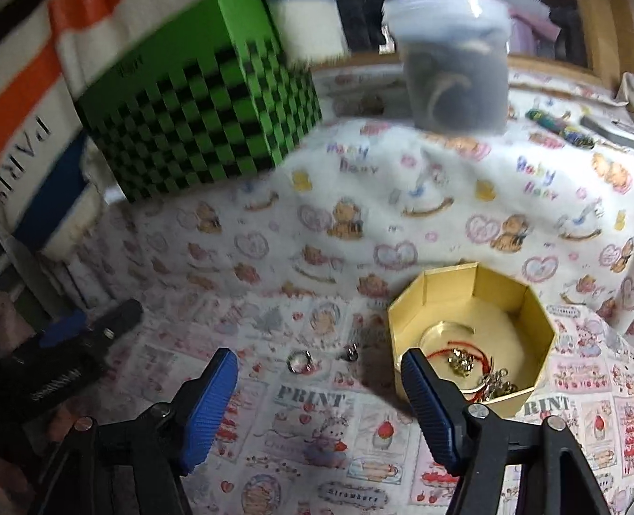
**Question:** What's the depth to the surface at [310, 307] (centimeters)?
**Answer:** 27.1 cm

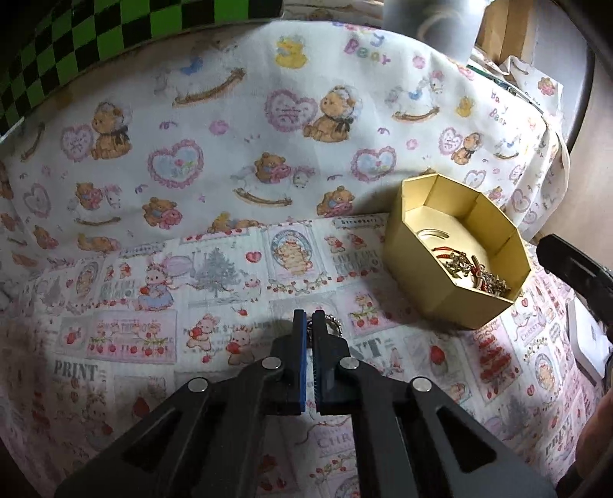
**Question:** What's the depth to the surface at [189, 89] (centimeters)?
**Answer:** 8.5 cm

